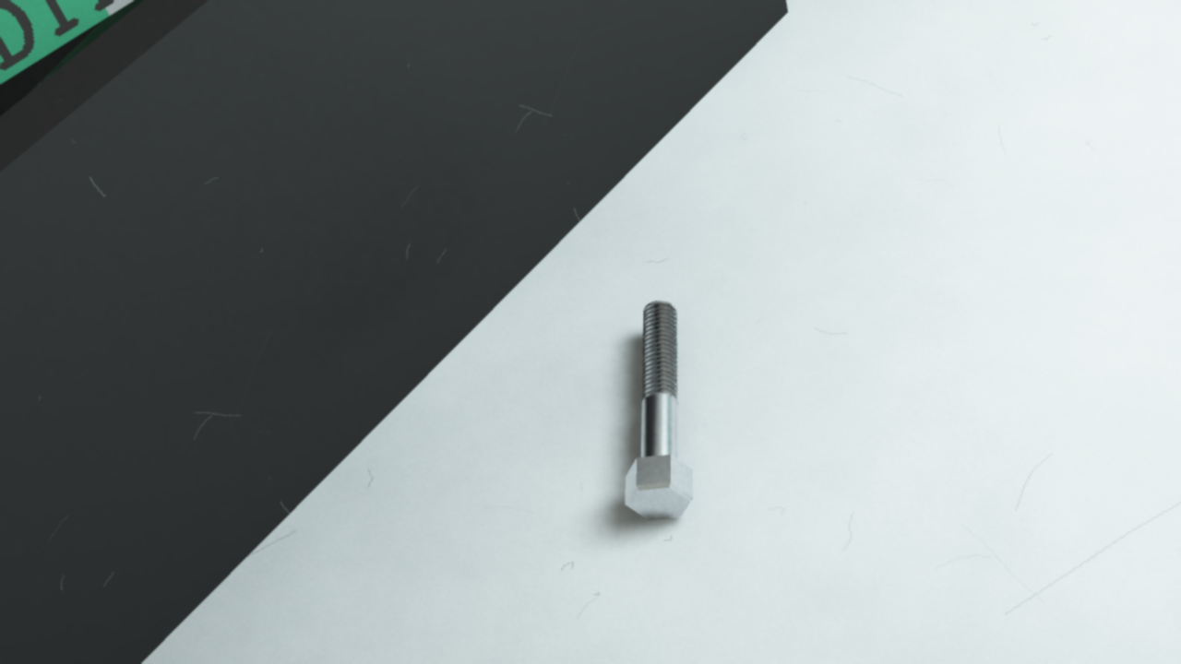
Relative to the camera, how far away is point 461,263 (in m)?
0.417

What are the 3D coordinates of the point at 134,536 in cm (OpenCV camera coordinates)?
(-9.3, 4.2, 37.1)

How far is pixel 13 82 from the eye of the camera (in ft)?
1.733

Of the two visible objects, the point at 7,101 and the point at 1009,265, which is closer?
the point at 1009,265

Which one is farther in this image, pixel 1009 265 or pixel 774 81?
pixel 774 81

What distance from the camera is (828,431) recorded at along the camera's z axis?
1.274 feet

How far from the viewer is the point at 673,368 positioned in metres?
0.399

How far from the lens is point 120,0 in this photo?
385 mm

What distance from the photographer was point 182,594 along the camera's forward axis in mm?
389

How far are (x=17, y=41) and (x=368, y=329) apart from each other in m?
0.095

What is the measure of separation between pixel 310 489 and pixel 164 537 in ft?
0.131

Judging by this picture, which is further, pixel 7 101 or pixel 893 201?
pixel 7 101

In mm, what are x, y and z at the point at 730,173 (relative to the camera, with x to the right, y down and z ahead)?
(34, -39, 445)

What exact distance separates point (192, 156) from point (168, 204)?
10mm

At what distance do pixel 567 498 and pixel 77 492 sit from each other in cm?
10.2

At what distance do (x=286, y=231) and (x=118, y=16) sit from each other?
94 mm

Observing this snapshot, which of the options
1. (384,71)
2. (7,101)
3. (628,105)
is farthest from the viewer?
(7,101)

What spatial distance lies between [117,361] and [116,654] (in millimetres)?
70

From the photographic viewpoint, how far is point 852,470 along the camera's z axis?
1.248 feet

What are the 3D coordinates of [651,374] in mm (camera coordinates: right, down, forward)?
(13, 9, 396)

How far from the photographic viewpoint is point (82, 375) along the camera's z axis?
0.343 meters

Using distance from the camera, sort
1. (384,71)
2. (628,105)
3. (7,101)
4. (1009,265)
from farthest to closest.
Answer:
(7,101)
(628,105)
(1009,265)
(384,71)

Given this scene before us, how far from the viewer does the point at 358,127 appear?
0.374 metres
